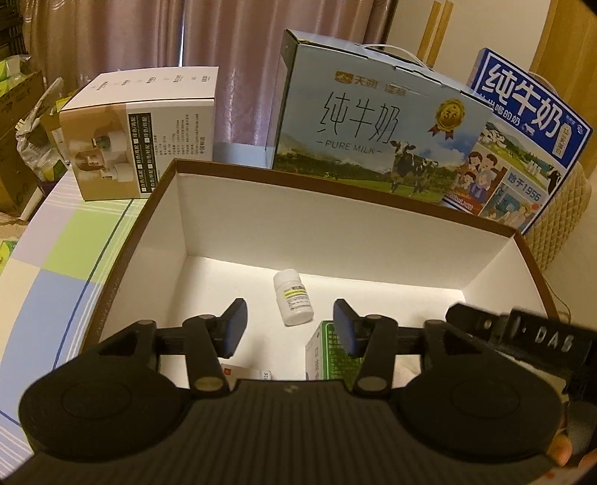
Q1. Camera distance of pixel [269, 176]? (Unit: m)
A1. Its depth is about 0.205 m.

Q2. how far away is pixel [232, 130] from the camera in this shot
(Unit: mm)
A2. Around 1275 mm.

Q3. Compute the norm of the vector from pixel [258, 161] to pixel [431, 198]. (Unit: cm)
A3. Close to 27.2 cm.

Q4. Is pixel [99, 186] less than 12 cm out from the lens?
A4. no

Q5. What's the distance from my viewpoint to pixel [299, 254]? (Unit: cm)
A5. Roughly 26.6 cm from the viewpoint.

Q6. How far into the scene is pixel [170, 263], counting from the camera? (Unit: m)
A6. 0.221 m.

